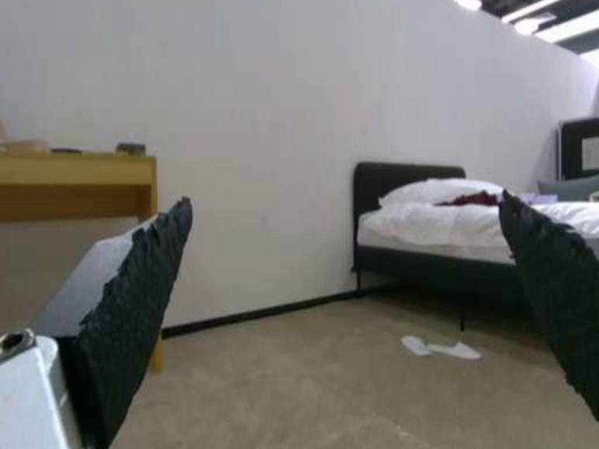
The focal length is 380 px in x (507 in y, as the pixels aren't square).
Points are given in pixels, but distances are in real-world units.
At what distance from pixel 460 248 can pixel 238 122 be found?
1541mm

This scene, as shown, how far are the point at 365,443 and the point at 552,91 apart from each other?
495.1 centimetres

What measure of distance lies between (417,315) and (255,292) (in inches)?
43.58

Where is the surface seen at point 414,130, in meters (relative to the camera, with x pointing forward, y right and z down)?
(3.406, 1.061, -0.649)

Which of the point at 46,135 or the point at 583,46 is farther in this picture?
the point at 583,46

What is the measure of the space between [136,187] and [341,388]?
4.228 feet

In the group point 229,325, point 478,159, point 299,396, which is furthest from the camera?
point 478,159

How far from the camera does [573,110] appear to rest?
4.997m

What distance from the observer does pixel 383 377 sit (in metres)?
1.697

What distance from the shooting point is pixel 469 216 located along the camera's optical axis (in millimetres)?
2208

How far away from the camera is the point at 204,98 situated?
2420 mm

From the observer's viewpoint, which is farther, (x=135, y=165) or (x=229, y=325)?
(x=229, y=325)

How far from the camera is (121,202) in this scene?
6.872ft

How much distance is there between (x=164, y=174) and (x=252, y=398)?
4.013 ft

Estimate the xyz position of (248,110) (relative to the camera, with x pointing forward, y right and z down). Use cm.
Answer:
(257.5, -34.0, -58.4)

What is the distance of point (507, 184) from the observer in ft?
13.507

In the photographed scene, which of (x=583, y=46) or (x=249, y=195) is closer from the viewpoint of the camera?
(x=249, y=195)

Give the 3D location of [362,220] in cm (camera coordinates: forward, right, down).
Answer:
(301.2, 51.1, -2.6)

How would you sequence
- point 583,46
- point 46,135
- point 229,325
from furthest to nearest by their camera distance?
point 583,46 → point 229,325 → point 46,135

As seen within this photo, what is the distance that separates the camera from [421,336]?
2.146m

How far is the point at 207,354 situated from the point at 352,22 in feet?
7.234

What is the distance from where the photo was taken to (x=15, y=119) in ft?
6.349

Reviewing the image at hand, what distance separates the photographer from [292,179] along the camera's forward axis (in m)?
2.758
